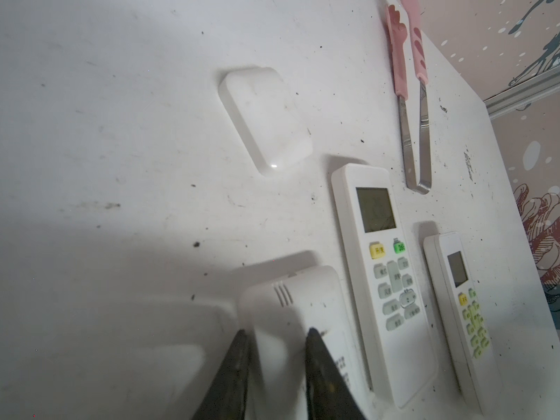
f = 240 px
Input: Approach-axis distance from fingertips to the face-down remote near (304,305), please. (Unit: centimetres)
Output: 1.1
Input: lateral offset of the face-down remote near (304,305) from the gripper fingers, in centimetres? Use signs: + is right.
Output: 1.3
